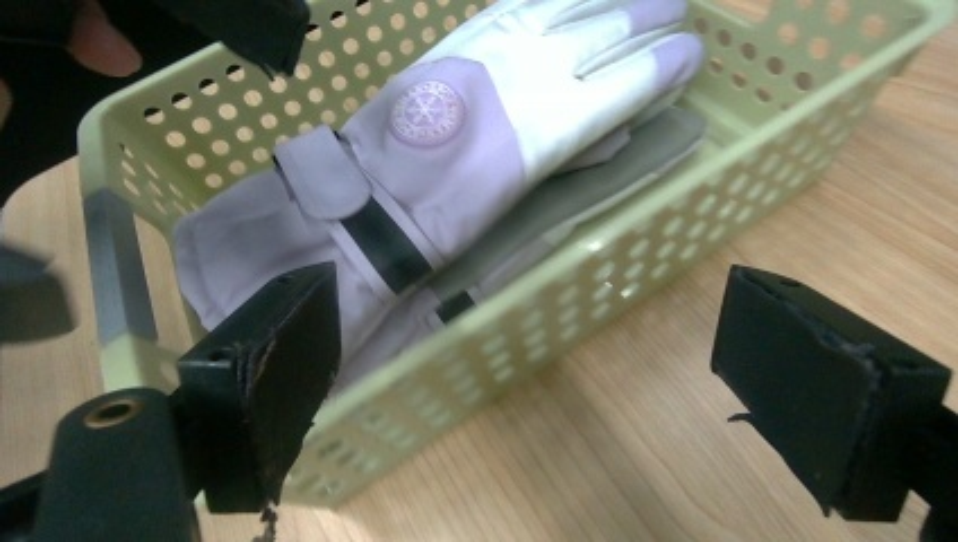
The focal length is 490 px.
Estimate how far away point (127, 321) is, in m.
0.154
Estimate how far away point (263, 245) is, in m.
0.179
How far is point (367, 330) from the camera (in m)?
0.174
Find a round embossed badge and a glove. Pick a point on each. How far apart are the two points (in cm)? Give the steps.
Round embossed badge: pixel (430, 107), depth ≈ 19.1 cm
Glove: pixel (385, 193), depth ≈ 18.1 cm
Offset in the image plane ≈ 3.8 cm
Depth offset = 19.1 - 18.1 = 1.0 cm
Total distance = √(offset in the image plane² + depth offset²) = √(3.8² + 1.0²) = 3.9 cm
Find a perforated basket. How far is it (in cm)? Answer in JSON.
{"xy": [188, 129], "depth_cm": 25.5}
